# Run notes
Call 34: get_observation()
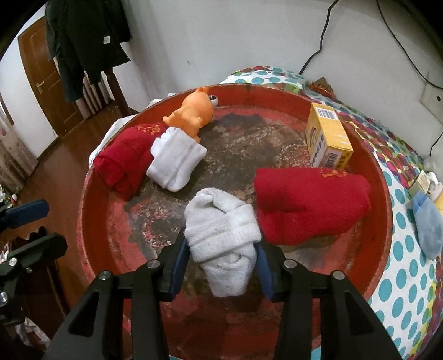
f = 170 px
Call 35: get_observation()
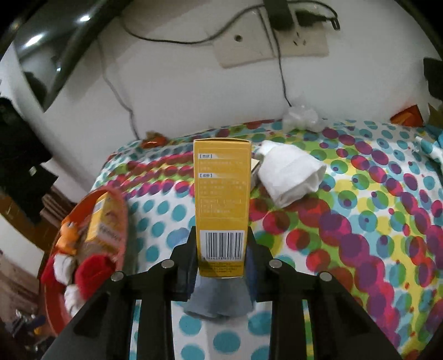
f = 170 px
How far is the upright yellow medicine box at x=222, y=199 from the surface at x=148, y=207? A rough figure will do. 20 cm
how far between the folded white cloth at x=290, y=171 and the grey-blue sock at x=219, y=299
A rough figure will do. 13 cm
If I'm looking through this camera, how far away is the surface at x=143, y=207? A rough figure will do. 26 cm
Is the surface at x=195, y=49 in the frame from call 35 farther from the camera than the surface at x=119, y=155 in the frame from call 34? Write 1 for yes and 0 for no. 1
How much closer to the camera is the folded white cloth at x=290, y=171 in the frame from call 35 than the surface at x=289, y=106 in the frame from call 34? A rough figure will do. 7 cm
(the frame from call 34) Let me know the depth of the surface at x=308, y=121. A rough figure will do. 19 cm
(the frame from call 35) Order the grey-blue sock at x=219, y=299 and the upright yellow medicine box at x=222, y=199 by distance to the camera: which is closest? the upright yellow medicine box
